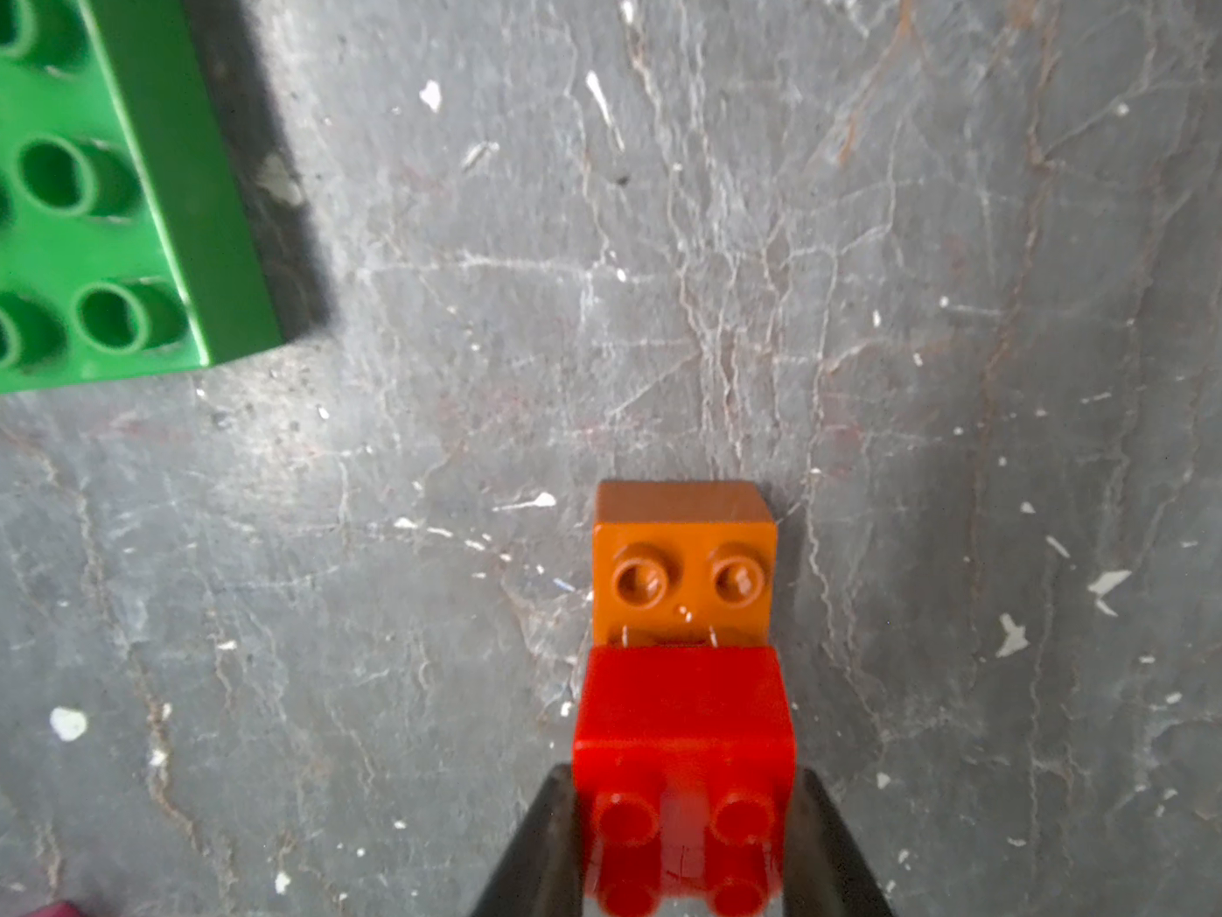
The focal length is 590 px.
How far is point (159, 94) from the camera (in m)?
0.08
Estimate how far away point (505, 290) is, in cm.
10.3
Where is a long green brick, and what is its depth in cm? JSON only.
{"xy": [61, 196], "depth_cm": 7.5}
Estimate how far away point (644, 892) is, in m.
0.09
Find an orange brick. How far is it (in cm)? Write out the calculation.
Position in the image: (685, 538)
Edge pixels: (592, 563), (774, 563)
Span in the image = 774 − 592 = 182 px
True span ≈ 3.1 cm
Distance from the camera = focal length × true span / span in the image = 590 × 3.1 / 182 = 10.0 cm
